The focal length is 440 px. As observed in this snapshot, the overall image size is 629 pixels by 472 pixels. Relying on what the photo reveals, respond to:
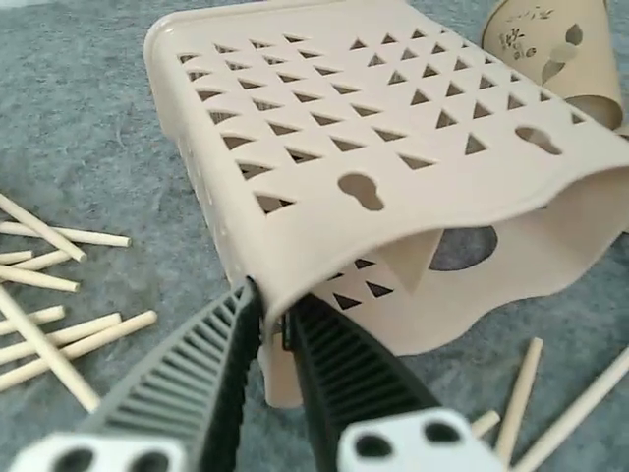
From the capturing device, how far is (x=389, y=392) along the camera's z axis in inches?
3.52

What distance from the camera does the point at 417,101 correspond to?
0.178 m

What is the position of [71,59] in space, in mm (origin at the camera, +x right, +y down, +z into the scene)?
(-182, -133, 334)

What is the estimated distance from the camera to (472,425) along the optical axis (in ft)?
0.589

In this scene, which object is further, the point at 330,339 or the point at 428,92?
the point at 428,92

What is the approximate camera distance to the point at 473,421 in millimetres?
181

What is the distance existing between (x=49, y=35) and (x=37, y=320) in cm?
26.7

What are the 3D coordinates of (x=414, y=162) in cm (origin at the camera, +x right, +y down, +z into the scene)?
(3.3, -2.4, 14.5)

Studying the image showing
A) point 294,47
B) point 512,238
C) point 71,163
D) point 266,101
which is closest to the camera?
point 266,101

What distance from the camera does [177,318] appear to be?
20.2cm

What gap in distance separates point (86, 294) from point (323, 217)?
5.50 inches

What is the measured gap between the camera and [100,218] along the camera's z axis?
0.237 meters

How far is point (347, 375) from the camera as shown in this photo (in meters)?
0.095

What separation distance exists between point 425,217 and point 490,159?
0.124 ft

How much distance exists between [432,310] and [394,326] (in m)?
0.022

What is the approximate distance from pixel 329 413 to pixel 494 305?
6.18 inches

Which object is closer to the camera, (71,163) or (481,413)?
(481,413)

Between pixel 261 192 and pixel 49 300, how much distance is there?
13.3cm

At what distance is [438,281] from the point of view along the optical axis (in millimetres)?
216

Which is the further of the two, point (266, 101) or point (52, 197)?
point (52, 197)

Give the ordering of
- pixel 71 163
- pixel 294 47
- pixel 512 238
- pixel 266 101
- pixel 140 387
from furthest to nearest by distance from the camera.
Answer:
pixel 71 163 > pixel 512 238 > pixel 294 47 > pixel 266 101 > pixel 140 387

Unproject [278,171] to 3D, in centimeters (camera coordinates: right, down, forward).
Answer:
(-1.1, -2.1, 13.8)

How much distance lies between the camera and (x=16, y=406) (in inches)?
6.76
